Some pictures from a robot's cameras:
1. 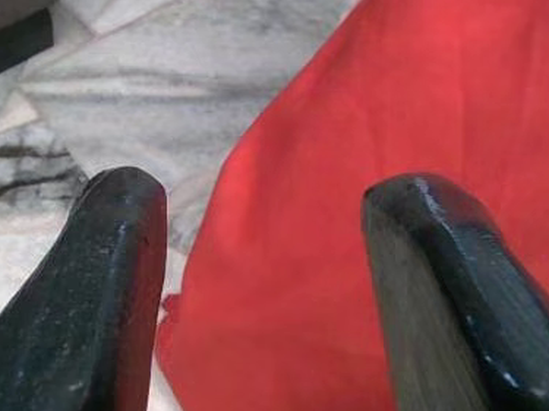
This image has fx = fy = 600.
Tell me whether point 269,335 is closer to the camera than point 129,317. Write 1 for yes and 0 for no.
0
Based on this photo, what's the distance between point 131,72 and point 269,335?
21 inches
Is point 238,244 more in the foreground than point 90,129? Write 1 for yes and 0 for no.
1
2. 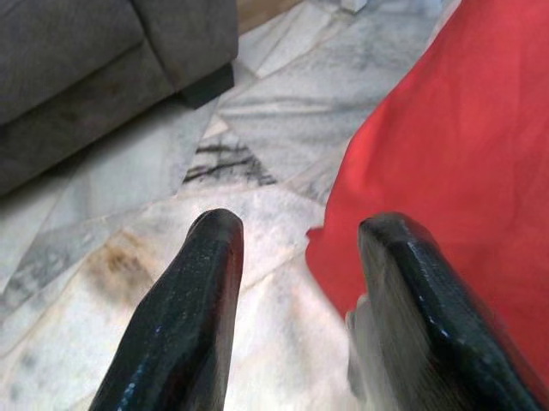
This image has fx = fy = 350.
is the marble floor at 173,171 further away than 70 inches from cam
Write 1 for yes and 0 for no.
0
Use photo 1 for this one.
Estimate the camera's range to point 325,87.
15 inches
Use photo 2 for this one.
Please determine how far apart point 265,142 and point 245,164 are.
3 inches
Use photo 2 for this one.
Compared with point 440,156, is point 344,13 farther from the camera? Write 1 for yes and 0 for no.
1
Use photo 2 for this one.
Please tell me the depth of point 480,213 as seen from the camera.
12 inches
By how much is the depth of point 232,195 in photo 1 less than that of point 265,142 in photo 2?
13 inches
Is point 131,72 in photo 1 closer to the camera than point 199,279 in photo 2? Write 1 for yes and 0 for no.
0
